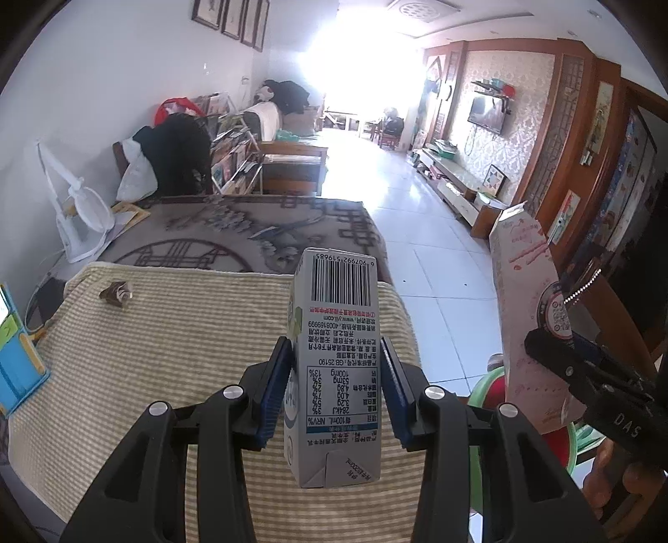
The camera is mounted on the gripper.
In the real world, how wide is the barcode near (339, 281)?
A: 8 mm B: 15 mm C: 27 mm D: 48 mm
C
What is the depth value of the striped cloth near (188, 332)?
A: 355 mm B: 2768 mm C: 704 mm D: 1396 mm
A
distance the barcode near (339, 281) and the striped cloth near (188, 332)
A: 52 mm B: 184 mm C: 98 mm D: 344 mm
D
